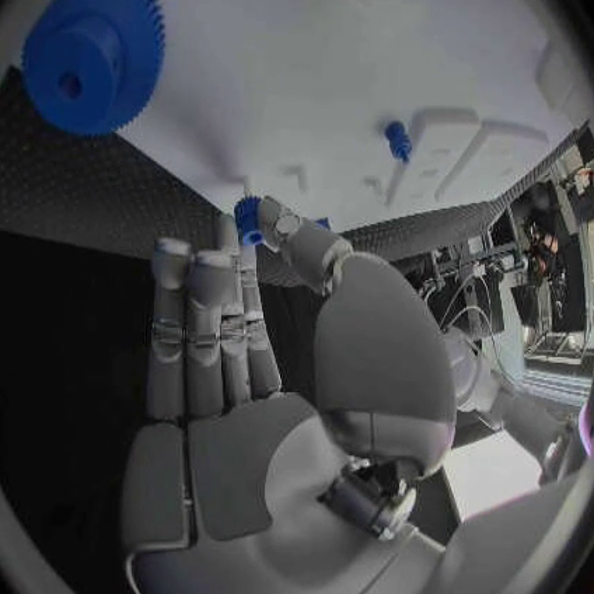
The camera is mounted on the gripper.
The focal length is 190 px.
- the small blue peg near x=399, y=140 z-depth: 3.6 inches
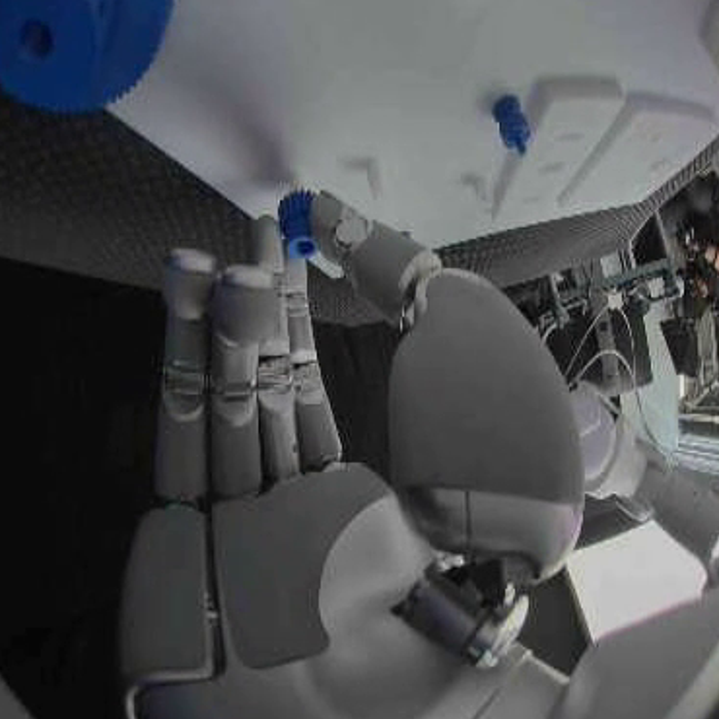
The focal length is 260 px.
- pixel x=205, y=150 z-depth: 3.2 inches
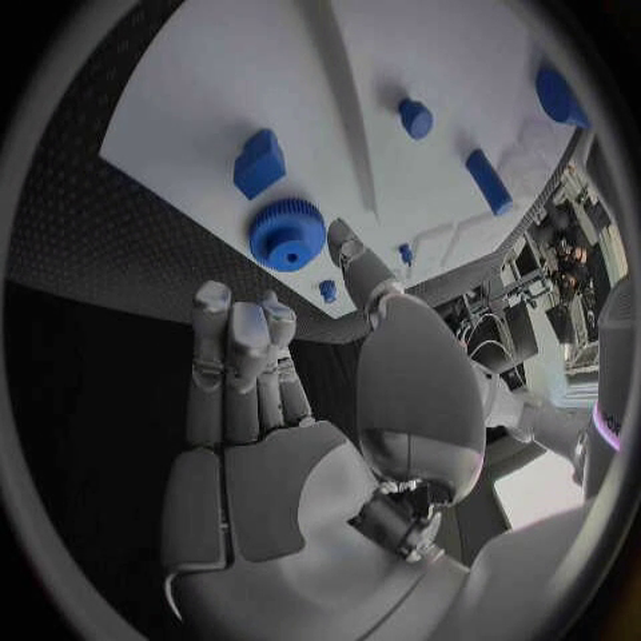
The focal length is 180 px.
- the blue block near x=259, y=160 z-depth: 2.4 inches
